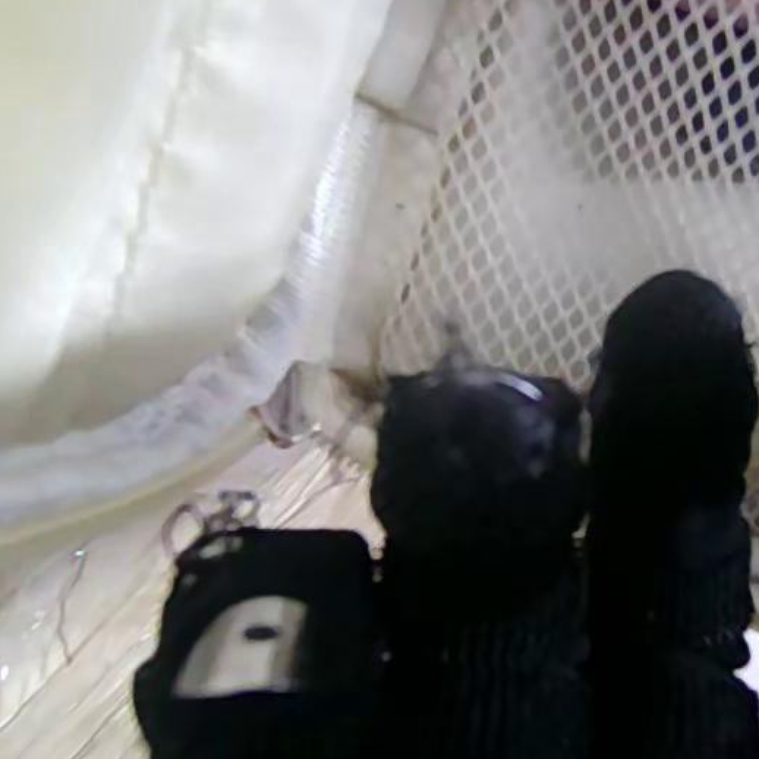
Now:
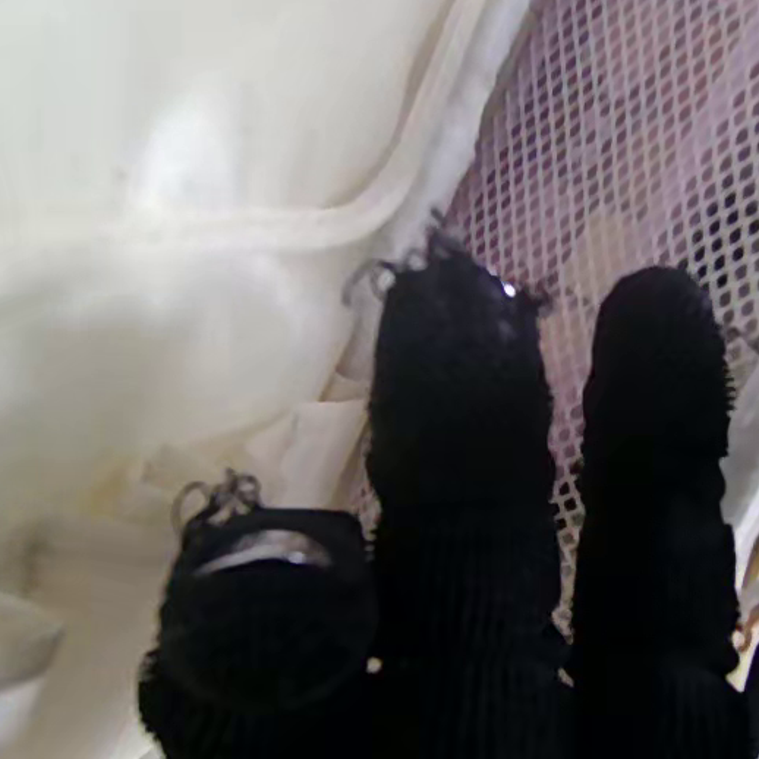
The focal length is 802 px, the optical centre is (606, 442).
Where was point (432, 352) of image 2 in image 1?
moved
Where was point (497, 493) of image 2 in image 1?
moved
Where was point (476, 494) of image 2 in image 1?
moved
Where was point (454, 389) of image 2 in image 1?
moved
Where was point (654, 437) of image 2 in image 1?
moved
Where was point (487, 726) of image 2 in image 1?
on the gripper
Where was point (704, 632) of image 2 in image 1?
on the gripper
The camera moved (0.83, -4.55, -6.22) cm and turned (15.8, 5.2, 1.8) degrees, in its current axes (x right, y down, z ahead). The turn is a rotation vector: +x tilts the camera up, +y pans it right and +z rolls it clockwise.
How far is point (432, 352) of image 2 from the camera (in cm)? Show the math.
In image 1: it moved, so can't triangulate
Depth ≈ 9.3 cm
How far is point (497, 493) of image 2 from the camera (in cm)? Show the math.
In image 1: it moved, so can't triangulate
Depth ≈ 9.2 cm
